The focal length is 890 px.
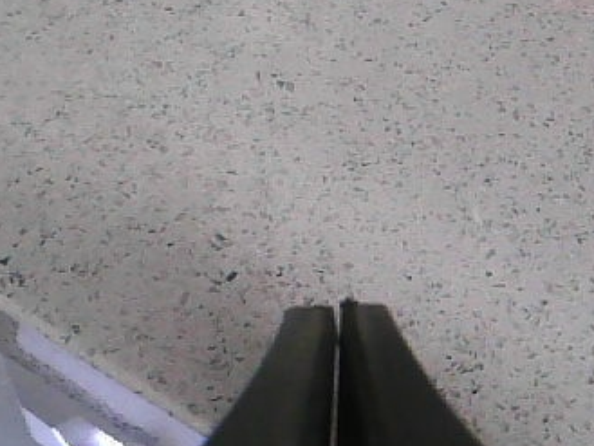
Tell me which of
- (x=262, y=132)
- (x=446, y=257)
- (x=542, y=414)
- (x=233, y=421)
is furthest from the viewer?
(x=262, y=132)

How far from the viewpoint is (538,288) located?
271mm

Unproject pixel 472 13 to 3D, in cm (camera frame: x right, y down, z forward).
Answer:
(6.9, -8.2, 34.2)

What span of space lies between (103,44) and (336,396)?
0.817ft

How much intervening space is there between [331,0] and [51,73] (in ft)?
0.36

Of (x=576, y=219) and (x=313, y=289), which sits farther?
(x=576, y=219)

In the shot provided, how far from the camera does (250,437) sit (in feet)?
0.27

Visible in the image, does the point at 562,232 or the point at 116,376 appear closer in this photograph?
the point at 116,376

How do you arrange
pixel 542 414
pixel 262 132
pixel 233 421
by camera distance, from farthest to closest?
1. pixel 262 132
2. pixel 542 414
3. pixel 233 421

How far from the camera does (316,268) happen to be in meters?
0.27

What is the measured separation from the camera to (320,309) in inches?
4.45

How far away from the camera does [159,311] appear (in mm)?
258

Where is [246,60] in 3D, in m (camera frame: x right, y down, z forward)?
(-0.018, -0.059, 0.318)

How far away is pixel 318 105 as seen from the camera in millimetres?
308

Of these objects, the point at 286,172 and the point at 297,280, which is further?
the point at 286,172

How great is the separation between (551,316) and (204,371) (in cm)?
10.3

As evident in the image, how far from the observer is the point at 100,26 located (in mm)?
321

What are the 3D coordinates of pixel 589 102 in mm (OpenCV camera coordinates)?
(107, -44, 319)

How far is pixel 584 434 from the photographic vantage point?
0.24 m

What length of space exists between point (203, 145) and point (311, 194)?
40 mm

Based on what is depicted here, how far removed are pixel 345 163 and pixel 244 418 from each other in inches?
8.31

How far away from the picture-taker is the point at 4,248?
268 millimetres

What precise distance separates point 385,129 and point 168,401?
0.12 m
